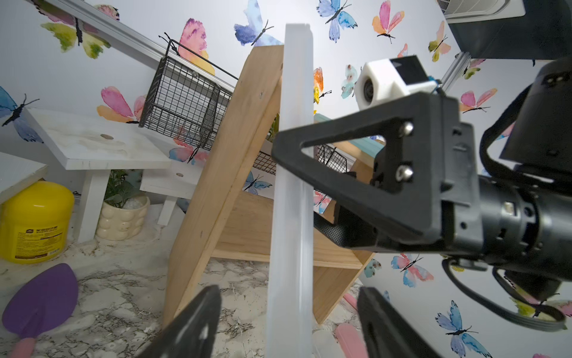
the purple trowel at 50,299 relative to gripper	left: 37.1 cm; down: 20.4 cm; forward: 14.0 cm
